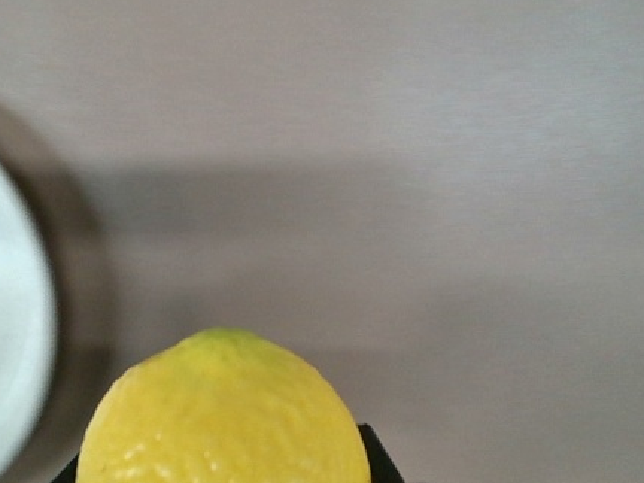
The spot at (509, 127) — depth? Depth: 221mm.
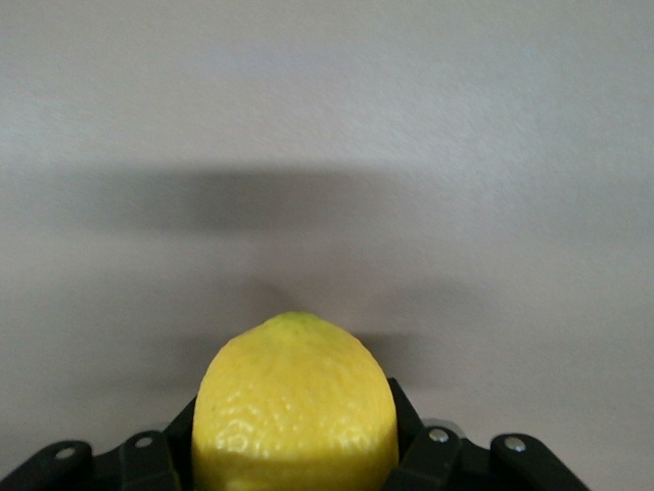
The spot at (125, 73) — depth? Depth: 167mm.
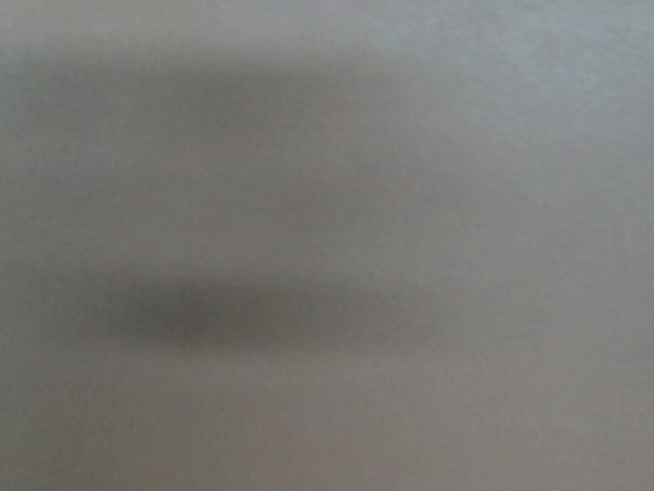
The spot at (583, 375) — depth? Depth: 389mm.
